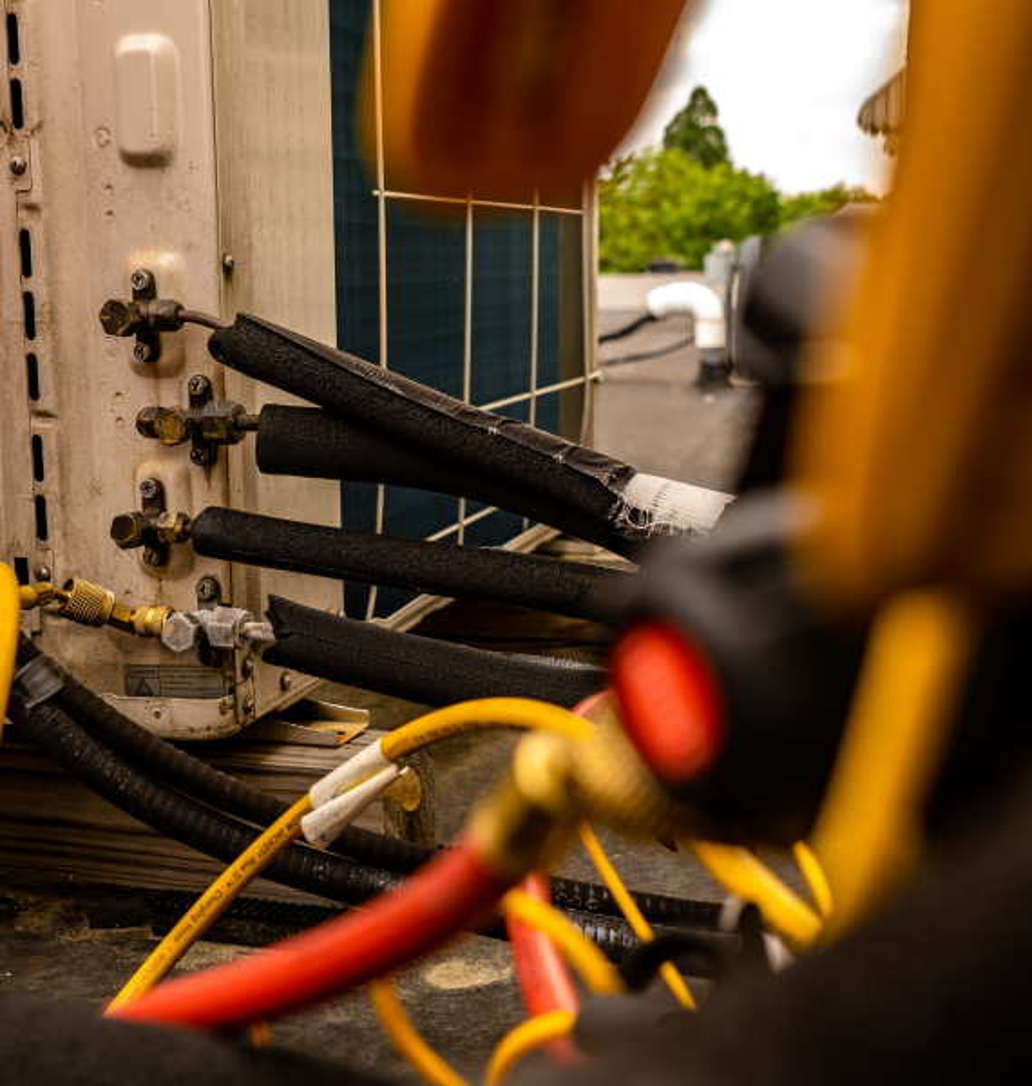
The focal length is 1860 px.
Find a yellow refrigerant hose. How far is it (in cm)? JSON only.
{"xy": [214, 902], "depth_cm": 72.6}
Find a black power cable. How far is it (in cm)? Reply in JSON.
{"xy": [274, 809], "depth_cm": 89.7}
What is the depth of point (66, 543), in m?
0.997
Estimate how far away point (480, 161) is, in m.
0.464
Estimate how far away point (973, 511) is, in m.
0.434
